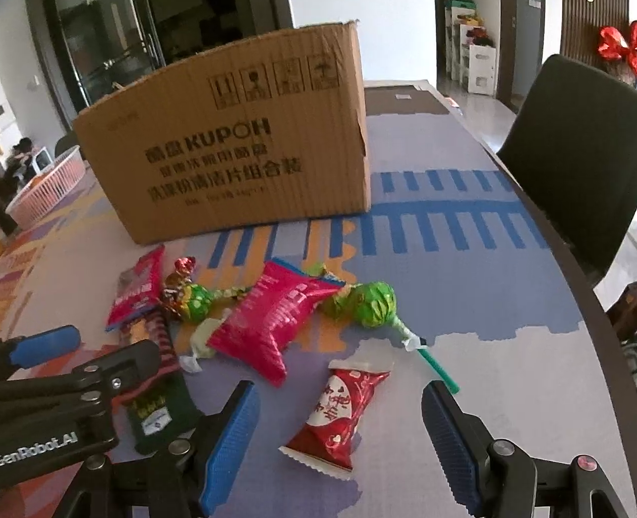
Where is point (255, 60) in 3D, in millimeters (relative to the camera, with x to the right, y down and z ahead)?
(-40, -124, 162)

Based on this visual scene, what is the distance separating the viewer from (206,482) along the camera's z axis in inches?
2.28

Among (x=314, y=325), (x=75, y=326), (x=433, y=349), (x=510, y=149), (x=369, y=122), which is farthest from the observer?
(x=510, y=149)

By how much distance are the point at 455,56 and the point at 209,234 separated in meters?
4.006

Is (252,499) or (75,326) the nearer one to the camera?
(252,499)

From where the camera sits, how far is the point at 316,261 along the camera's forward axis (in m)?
0.223

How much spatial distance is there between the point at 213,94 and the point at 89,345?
0.722 feet

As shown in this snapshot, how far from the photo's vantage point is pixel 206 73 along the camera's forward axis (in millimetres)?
166

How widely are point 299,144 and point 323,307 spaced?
11.1cm

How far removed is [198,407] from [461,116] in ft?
1.572

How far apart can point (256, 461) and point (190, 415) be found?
4.5 centimetres

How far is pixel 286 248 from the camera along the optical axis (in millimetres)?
239

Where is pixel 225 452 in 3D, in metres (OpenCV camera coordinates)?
(-0.027, 0.053, 0.072)

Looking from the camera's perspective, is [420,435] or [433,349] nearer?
[420,435]

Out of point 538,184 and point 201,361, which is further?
point 538,184

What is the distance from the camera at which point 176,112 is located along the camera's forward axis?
0.185m

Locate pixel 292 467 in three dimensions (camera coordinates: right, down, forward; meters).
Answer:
(-0.014, 0.100, 0.126)

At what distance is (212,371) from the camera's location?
172 millimetres

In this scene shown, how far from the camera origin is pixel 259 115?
0.190 meters

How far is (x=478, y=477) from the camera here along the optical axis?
0.179 ft

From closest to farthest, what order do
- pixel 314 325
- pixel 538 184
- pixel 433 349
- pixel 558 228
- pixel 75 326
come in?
1. pixel 433 349
2. pixel 314 325
3. pixel 75 326
4. pixel 558 228
5. pixel 538 184

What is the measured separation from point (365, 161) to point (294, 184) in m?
0.055

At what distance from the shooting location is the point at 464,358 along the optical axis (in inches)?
5.97
